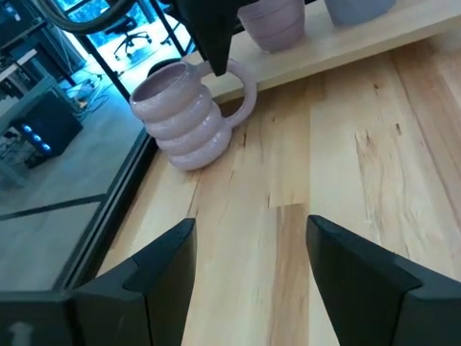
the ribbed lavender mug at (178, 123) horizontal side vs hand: left
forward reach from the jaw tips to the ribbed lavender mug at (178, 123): 23.5 cm
